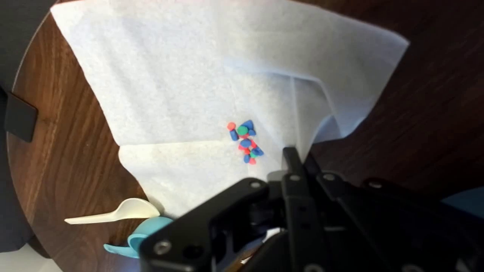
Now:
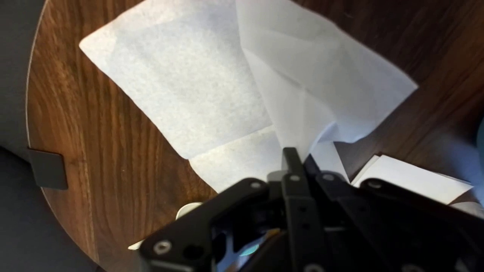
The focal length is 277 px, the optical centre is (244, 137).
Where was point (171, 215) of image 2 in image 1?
[116, 203]
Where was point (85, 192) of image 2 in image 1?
[45, 151]
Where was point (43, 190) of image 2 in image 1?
[7, 135]
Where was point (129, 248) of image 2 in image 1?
[66, 220]
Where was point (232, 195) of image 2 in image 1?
on the gripper
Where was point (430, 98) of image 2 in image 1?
hidden
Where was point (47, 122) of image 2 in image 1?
[36, 77]
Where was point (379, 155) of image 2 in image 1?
hidden
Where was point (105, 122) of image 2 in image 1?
[87, 96]
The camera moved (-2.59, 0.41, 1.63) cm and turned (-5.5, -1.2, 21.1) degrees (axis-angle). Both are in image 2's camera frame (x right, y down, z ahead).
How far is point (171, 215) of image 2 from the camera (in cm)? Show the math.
Match in image 1: (116, 203)
Lens distortion: small
Corrected for the turn = (116, 203) rotated by (5.5, 1.2, -21.1) degrees = (152, 215)
Disparity in x = 152 − 171 = -19 px
Pixels from centre = 152 − 244 = -92 px
Depth = (focal length × move right − pixels from centre × move ahead) ÷ disparity = (277 × (-2.59) − (-92) × 1.63) ÷ (-19) = (-717.43 − (-149.96)) ÷ (-19) = -567.47 ÷ (-19) = 29.9 cm
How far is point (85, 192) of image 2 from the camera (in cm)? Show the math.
Match in image 1: (45, 151)
Lens distortion: small
Corrected for the turn = (45, 151) rotated by (5.5, 1.2, -21.1) degrees = (69, 193)
Disparity in x = 69 − 85 = -16 px
Pixels from centre = 69 − 244 = -175 px
Depth = (focal length × move right − pixels from centre × move ahead) ÷ disparity = (277 × (-2.59) − (-175) × 1.63) ÷ (-16) = (-717.43 − (-285.25)) ÷ (-16) = -432.18 ÷ (-16) = 27.0 cm
